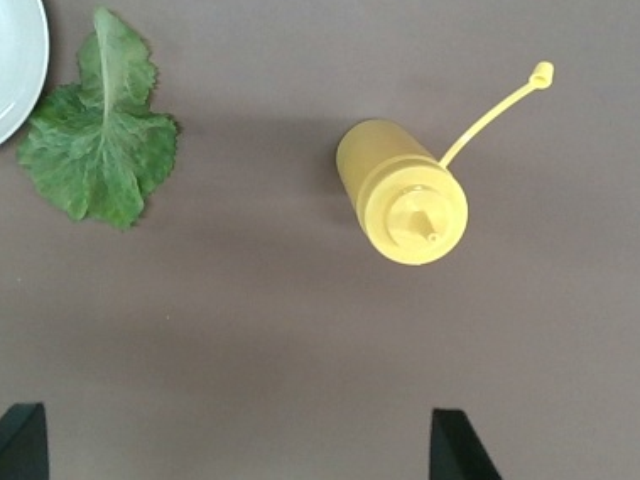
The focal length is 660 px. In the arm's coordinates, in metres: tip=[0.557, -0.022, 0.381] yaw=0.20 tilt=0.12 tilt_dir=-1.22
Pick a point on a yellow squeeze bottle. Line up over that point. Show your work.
Yellow squeeze bottle: at (409, 201)
Where the gripper would land: (261, 150)
Offset right in the image ≈ 0.087 m
Offset up in the image ≈ 0.000 m
Image right, in the arm's axes = (cos(yaw), sin(yaw)) = (cos(0.20), sin(0.20)) = (0.980, 0.199)
Image up, in the arm's axes = (-sin(yaw), cos(yaw)) = (-0.199, 0.980)
Move = offset right × image right + offset up × image up = 0.087 × (0.980, 0.199) + 0.000 × (-0.199, 0.980) = (0.085, 0.017) m
Target = tip + move = (0.557, -0.022) + (0.085, 0.017) = (0.642, -0.005) m
Length of the move = √(0.085² + 0.017²) = 0.087 m
Lined up before the move (within 0.02 m)? 0.087 ≥ 0.02, so no
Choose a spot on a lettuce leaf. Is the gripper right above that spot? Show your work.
Lettuce leaf: at (93, 151)
Where the gripper would land: (261, 150)
Offset right in the image ≈ -0.133 m
Offset up in the image ≈ 0.004 m
Image right, in the arm's axes = (cos(yaw), sin(yaw)) = (cos(0.20), sin(0.20)) = (0.980, 0.199)
Image up, in the arm's axes = (-sin(yaw), cos(yaw)) = (-0.199, 0.980)
Move = offset right × image right + offset up × image up = -0.133 × (0.980, 0.199) + 0.004 × (-0.199, 0.980) = (-0.131, -0.023) m
Target = tip + move = (0.557, -0.022) + (-0.131, -0.023) = (0.426, -0.045) m
Length of the move = √((-0.131)² + (-0.023)²) = 0.133 m
Lined up (within 0.02 m)? 0.133 ≥ 0.02, so no
